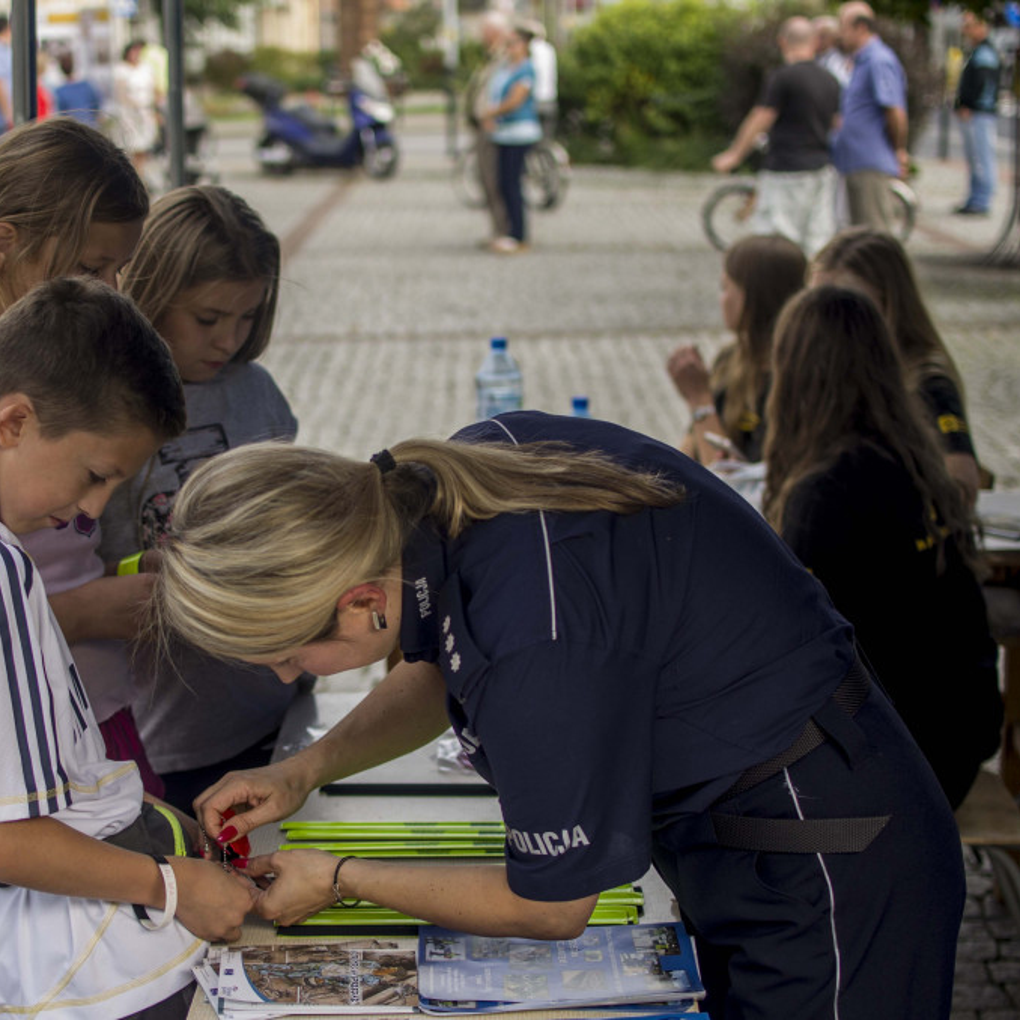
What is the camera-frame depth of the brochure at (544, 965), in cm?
178.6
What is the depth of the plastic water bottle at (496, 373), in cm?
381.6
